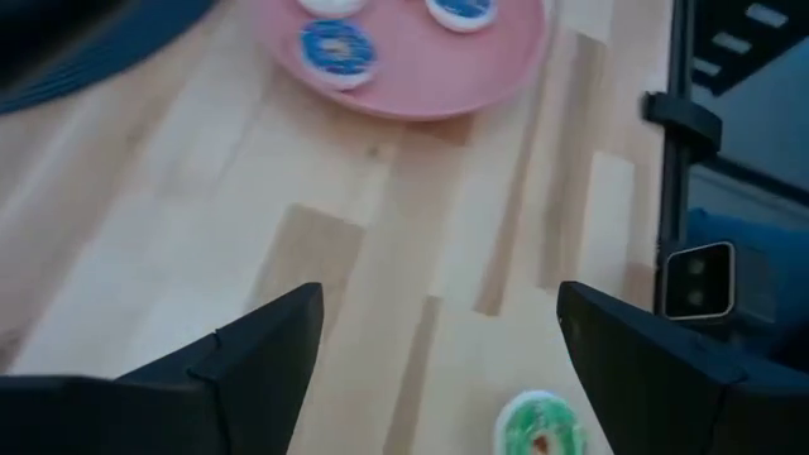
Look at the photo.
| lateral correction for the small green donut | Right by 6.0cm |
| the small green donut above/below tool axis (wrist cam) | Down by 11.0cm |
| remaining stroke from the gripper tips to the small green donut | 6.7cm |
